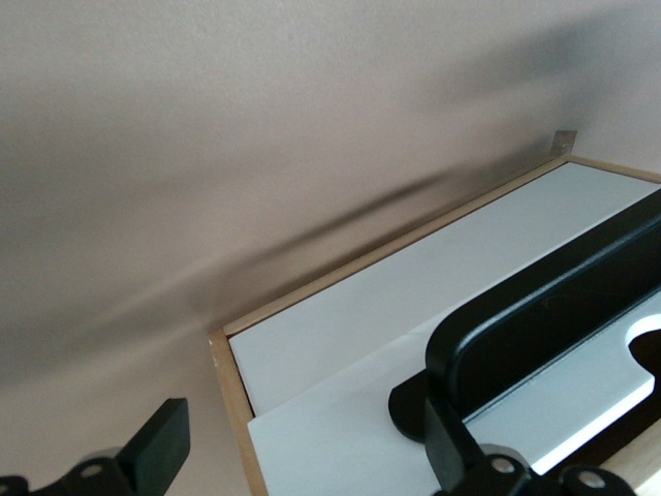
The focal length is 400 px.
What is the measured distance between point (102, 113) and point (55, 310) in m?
0.118

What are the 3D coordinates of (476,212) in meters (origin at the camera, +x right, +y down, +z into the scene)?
(0.116, -0.033, 0.325)

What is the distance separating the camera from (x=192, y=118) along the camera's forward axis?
222 mm

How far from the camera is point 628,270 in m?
0.171

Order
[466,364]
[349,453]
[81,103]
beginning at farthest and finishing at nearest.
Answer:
[81,103] → [349,453] → [466,364]

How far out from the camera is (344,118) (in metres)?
0.261

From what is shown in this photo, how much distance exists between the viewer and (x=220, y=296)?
0.275 metres

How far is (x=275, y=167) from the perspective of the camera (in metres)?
0.255

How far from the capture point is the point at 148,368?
0.899ft

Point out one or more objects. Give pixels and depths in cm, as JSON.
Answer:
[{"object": "handle", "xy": [537, 320], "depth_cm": 15.6}]

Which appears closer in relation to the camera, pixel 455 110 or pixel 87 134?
pixel 87 134

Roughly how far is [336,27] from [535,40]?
0.168 meters

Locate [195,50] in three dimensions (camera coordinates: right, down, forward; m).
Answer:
(-0.073, -0.107, 0.210)

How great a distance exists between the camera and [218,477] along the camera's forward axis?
34.6 centimetres

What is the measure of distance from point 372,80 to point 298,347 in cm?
17.8

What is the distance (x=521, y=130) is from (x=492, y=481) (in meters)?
0.307

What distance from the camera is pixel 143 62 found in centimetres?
20.2

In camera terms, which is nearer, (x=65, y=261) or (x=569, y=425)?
(x=569, y=425)
